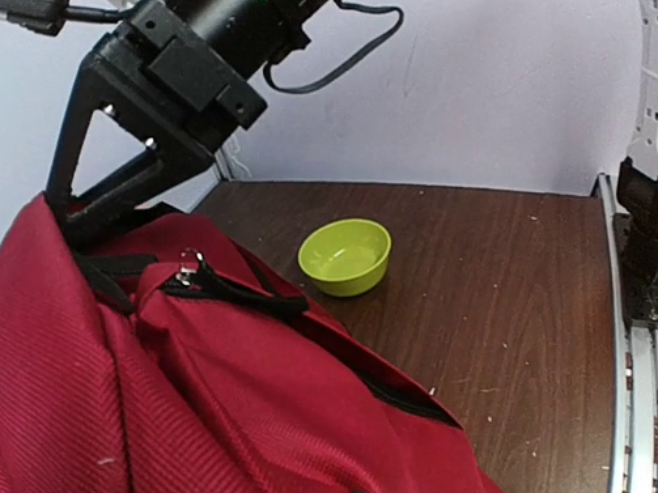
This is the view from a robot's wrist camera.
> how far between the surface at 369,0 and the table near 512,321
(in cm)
My estimate is 49.2 cm.
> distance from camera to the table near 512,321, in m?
The camera is 0.450 m from the table near 512,321.
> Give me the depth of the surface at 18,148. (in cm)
52.0 cm, roughly.
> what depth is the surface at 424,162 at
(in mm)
Roughly 743 mm.
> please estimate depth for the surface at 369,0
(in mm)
Estimated at 592 mm.
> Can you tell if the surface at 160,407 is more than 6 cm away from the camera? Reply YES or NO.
YES.
